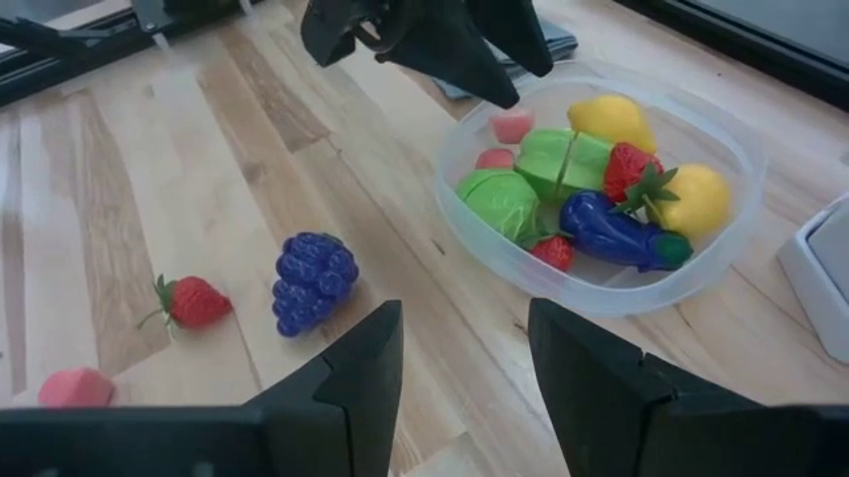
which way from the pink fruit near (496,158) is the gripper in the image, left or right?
left
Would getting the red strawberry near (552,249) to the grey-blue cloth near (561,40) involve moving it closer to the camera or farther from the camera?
farther
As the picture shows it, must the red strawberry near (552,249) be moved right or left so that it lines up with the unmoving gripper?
left
